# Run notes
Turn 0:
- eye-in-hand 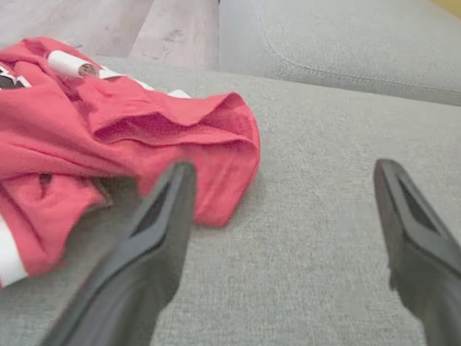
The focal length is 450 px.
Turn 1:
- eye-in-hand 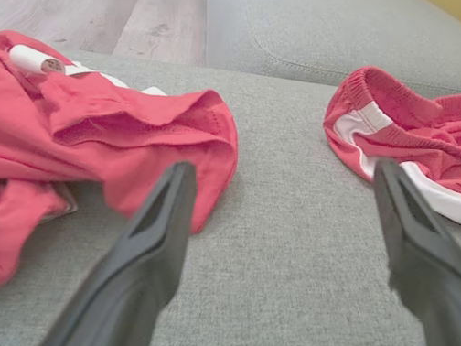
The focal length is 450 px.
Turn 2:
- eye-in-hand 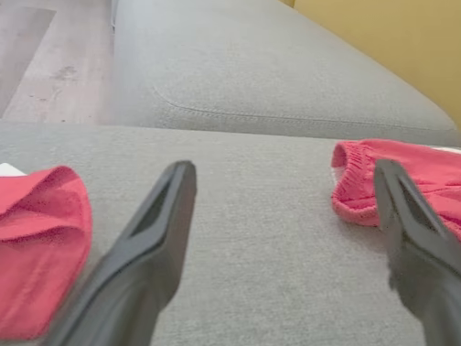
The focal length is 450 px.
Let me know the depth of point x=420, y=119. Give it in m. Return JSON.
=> {"result_m": 0.711}
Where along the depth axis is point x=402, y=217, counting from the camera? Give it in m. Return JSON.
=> {"result_m": 0.083}
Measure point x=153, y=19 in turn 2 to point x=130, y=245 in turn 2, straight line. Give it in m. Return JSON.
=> {"result_m": 0.920}
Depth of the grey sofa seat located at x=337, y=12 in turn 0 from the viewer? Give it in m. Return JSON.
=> {"result_m": 0.755}
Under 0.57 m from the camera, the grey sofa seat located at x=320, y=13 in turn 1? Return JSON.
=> {"result": false}
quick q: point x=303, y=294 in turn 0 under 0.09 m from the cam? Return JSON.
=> {"result": false}
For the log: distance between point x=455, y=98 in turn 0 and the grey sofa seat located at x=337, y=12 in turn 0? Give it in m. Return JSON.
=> {"result_m": 0.261}
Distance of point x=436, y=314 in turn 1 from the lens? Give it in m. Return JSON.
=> {"result_m": 0.071}
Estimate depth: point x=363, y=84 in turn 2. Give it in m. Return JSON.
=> {"result_m": 0.744}
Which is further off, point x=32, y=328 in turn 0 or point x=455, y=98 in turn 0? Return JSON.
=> {"result": "point x=455, y=98 in turn 0"}
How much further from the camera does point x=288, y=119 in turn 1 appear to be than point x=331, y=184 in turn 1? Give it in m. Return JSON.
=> {"result_m": 0.067}
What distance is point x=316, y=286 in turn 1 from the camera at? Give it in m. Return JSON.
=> {"result_m": 0.213}
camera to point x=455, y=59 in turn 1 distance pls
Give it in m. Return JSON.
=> {"result_m": 0.661}
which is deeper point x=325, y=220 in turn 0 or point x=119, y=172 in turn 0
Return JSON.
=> {"result": "point x=325, y=220 in turn 0"}
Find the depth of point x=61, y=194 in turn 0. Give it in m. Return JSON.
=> {"result_m": 0.202}
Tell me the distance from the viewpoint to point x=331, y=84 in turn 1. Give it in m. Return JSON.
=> {"result_m": 0.601}
